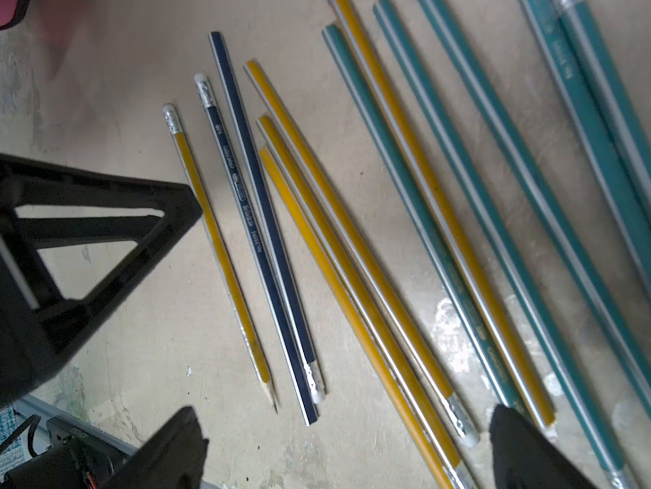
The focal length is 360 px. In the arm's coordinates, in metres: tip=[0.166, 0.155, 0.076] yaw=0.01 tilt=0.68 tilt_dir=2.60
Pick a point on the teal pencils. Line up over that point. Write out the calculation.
Teal pencils: pixel (482, 200)
Where the gripper would land: (436, 342)
Error right in the picture ≈ 0.017 m
Error up in the picture ≈ 0.056 m
Picture right, in the arm's axes = (cos(yaw), sin(yaw)) = (cos(0.01), sin(0.01)) = (1.000, 0.010)
Picture up, in the arm's axes = (-sin(yaw), cos(yaw)) = (-0.010, 1.000)
Move = error right × picture right + error up × picture up = 0.017 × (1.000, 0.010) + 0.056 × (-0.010, 1.000) = (0.016, 0.056) m
New position = tip + move = (0.166, 0.155) + (0.016, 0.056) = (0.182, 0.211) m
Distance to move = √(0.016² + 0.056²) = 0.058 m
Lined up to begin with (within 0.02 m)? 0.058 ≥ 0.02, so no
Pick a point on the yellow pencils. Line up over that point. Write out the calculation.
Yellow pencils: pixel (341, 261)
Where the gripper would land: (436, 342)
Error right in the picture ≈ -0.044 m
Error up in the picture ≈ 0.027 m
Picture right, in the arm's axes = (cos(yaw), sin(yaw)) = (cos(0.01), sin(0.01)) = (1.000, 0.010)
Picture up, in the arm's axes = (-sin(yaw), cos(yaw)) = (-0.010, 1.000)
Move = error right × picture right + error up × picture up = -0.044 × (1.000, 0.010) + 0.027 × (-0.010, 1.000) = (-0.044, 0.027) m
New position = tip + move = (0.166, 0.155) + (-0.044, 0.027) = (0.122, 0.182) m
Distance to move = √((-0.044)² + 0.027²) = 0.052 m
Lined up to begin with (within 0.02 m)? 0.052 ≥ 0.02, so no
